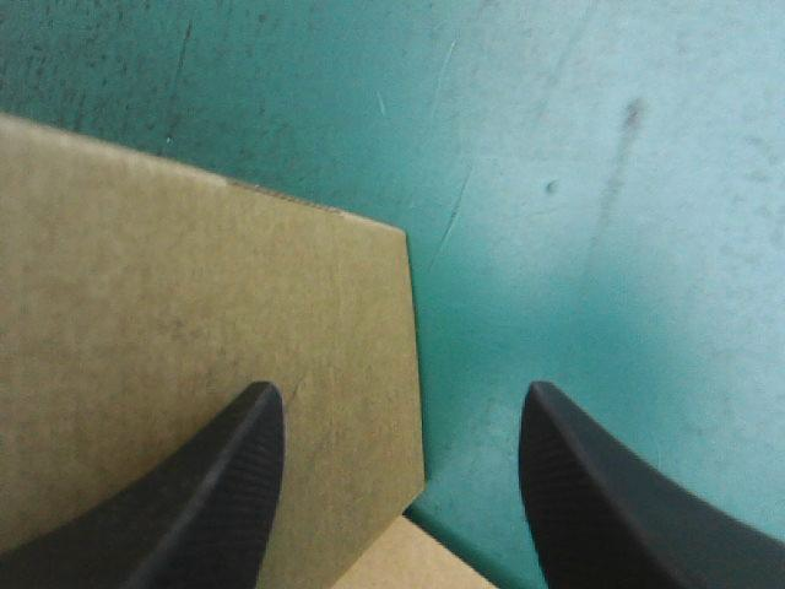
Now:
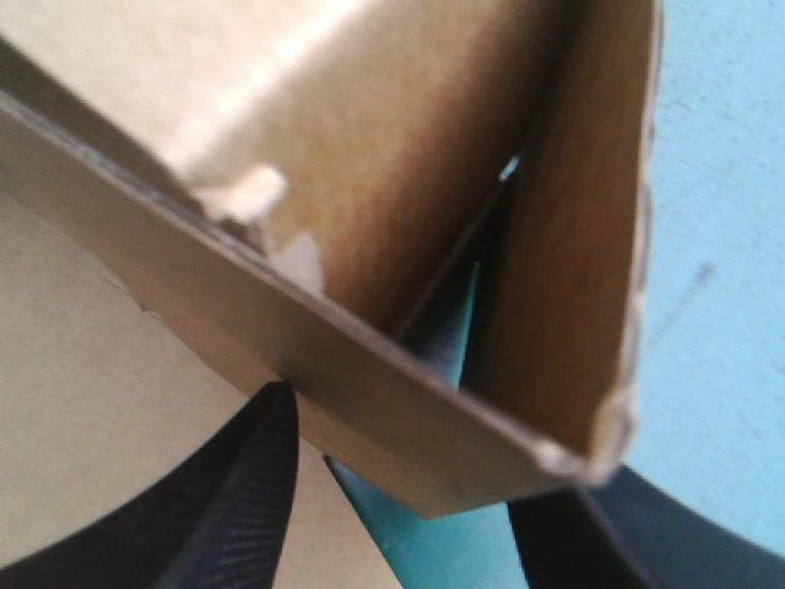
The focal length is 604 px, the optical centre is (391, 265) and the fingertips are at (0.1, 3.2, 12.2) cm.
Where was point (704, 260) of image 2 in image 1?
[629, 99]
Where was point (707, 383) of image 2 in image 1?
[678, 235]
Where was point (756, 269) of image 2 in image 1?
[693, 77]
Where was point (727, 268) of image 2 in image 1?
[658, 93]
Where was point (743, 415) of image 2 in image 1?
[729, 248]
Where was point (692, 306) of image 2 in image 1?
[632, 157]
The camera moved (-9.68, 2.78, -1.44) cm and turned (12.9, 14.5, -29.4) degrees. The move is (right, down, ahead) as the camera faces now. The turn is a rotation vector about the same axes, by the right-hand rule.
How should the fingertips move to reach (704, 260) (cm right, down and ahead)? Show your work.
In image 1: (629, 99)
Lens distortion: small
Without the rotation = (629, 99) rotated by (-12.9, -14.5, 29.4) degrees = (481, 329)
Parallax in x = 481 − 704 = -223 px
Pixels from centre = 481 − 391 = 90 px
Depth = (focal length × move right − pixels from centre × move ahead) / parallax = (604 × (-9.68) − 90 × (-1.44)) / (-223) = (-5846.72 − (-129.6)) / (-223) = -5717.12 / (-223) = 25.6 cm
Right of the camera = (x − centre x) × depth / focal length = (704 − 391) × 25.6 / 604 = 13.3 cm
Down from the camera = (y − centre y) × depth / focal length = (260 − 265) × 25.6 / 604 = -0.2 cm
From the fingertips = (right, down, depth) − fingertips = (13.3, -0.2, 25.6) − (0.1, 3.2, 12.2) = (13.2, -3.4, 13.4) cm
Would the fingertips close on that exact spot? no
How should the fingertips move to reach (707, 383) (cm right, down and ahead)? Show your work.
In image 1: (678, 235)
Lens distortion: small
Without the rotation = (678, 235) rotated by (-12.9, -14.5, 29.4) degrees = (466, 466)
Parallax in x = 466 − 707 = -241 px
Pixels from centre = 466 − 391 = 75 px
Depth = (focal length × move right − pixels from centre × move ahead) / parallax = (604 × (-9.68) − 75 × (-1.44)) / (-241) = (-5846.72 − (-108)) / (-241) = -5738.72 / (-241) = 23.8 cm
Right of the camera ≈ 12.3 cm
Down from the camera ≈ 4.6 cm
From the fingertips = (right, down, depth) − fingertips = (12.3, 4.6, 23.8) − (0.1, 3.2, 12.2) = (12.2, 1.4, 11.6) cm
Would the fingertips close on that exact spot? no
